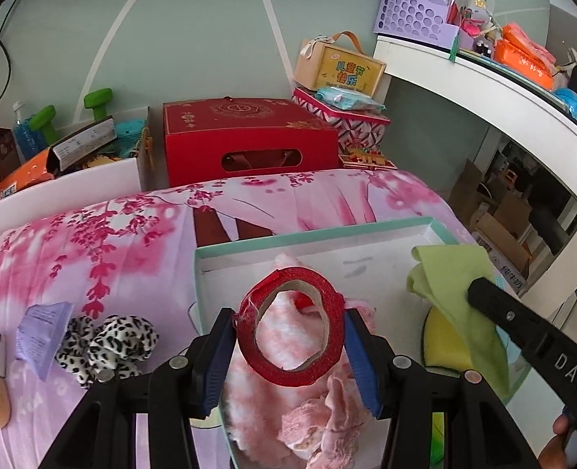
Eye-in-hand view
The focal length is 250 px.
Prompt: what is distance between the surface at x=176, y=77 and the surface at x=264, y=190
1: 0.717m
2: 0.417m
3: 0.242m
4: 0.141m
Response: 2

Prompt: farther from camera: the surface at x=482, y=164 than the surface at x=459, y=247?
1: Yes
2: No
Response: 1

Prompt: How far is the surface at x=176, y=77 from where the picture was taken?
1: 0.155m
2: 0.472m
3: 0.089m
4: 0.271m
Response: 2

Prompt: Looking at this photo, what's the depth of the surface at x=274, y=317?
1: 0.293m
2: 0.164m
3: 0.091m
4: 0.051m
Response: 2

